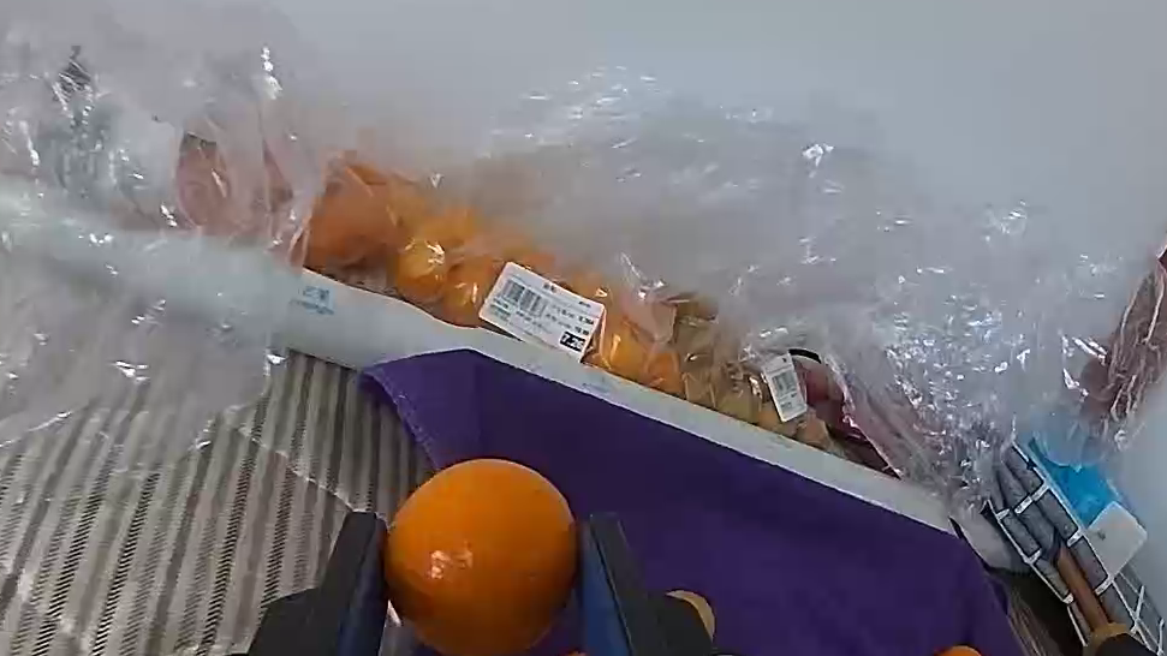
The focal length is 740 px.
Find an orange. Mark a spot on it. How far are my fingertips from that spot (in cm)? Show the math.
Where the fingertips would meet: at (478, 537), depth ≈ 13.1 cm
Orange: at (481, 550), depth ≈ 10.9 cm
Ahead = object depth - fingertip depth = 10.9 - 13.1 = -2.2 cm
Right of the fingertips ≈ 0.0 cm
Down from the fingertips ≈ -0.4 cm
Distance = √(ahead² + right² + down²) = √((-2.2)² + 0.0² + (-0.4)²) = 2.2 cm
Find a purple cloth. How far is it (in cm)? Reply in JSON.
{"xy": [828, 589], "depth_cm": 32.0}
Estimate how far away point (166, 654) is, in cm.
18.7
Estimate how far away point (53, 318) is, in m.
0.210
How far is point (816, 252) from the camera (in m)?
0.426
